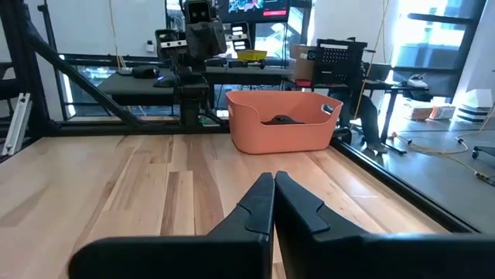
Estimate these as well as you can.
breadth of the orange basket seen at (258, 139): 0.250 m.
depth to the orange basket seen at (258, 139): 0.565 m.
